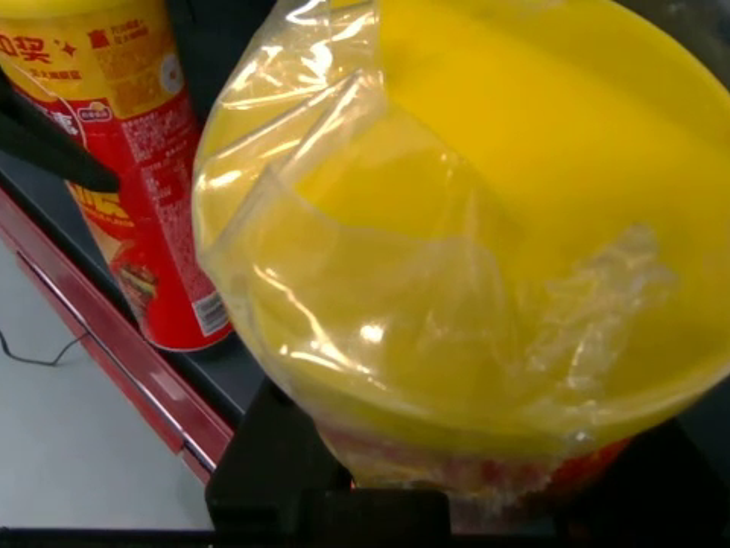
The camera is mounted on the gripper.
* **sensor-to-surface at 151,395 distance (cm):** 33
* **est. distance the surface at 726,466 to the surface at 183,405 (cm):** 32
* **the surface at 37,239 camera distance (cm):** 42
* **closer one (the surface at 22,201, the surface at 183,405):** surface at 183,405
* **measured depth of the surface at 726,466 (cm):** 27
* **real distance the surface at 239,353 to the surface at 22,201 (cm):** 26
